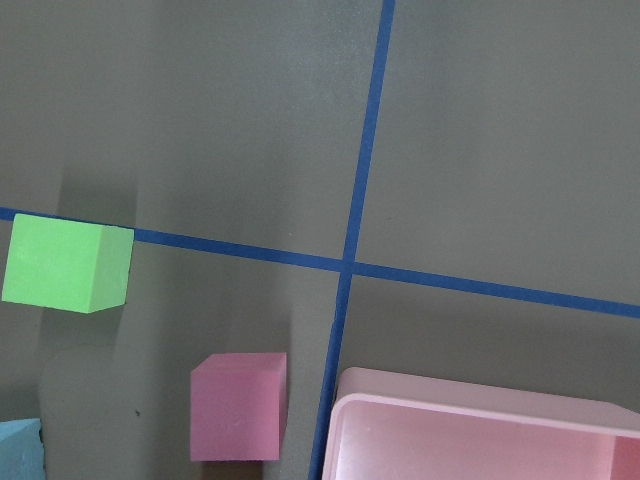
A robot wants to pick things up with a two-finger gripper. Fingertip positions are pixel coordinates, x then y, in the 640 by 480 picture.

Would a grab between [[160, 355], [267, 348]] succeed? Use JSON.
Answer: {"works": false, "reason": "slips"}

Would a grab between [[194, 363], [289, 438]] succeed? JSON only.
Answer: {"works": true}

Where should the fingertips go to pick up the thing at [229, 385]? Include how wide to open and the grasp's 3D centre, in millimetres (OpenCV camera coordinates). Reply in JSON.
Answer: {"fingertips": [[187, 400], [296, 401]], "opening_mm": 81, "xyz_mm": [-58, 120, 341]}

